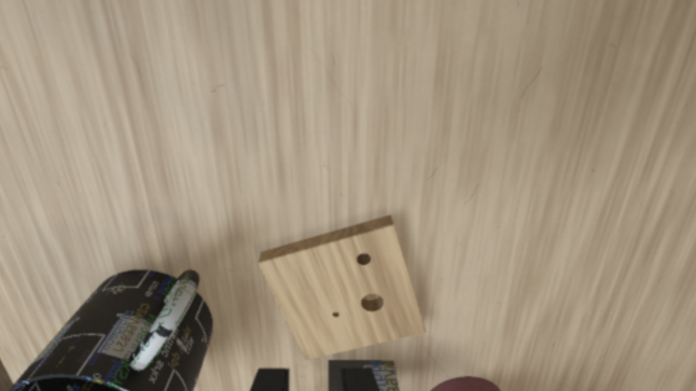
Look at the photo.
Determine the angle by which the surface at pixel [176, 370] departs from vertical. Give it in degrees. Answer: about 0°
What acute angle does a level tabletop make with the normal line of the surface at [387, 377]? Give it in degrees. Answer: about 0°
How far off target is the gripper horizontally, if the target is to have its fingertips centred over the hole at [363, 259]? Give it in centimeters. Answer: about 3.1 cm
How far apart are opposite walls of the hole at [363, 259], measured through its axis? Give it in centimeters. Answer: about 0.8 cm
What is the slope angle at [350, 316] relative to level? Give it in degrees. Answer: about 0°
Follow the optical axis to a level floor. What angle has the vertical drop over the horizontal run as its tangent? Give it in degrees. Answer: about 65°
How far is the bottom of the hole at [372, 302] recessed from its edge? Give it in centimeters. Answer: about 1.1 cm
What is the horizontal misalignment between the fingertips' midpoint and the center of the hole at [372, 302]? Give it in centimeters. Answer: about 5.9 cm
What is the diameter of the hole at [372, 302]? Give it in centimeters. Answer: about 1.4 cm
